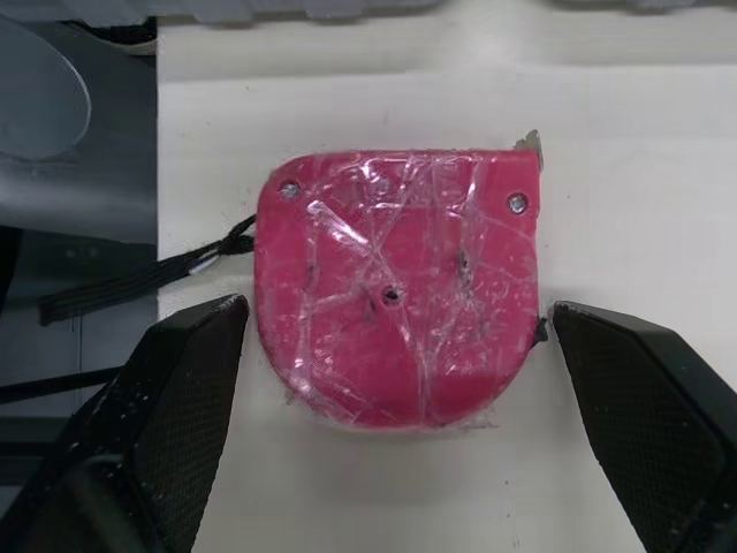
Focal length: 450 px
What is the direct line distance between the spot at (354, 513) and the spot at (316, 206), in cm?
Close to 6.5 centimeters.
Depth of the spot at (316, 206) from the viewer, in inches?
It's about 3.4 inches away.
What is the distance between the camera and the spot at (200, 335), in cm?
Approximately 7.4 centimeters.
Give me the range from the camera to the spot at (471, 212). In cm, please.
Its depth is about 8.6 centimeters.
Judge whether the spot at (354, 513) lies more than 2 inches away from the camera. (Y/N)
Y
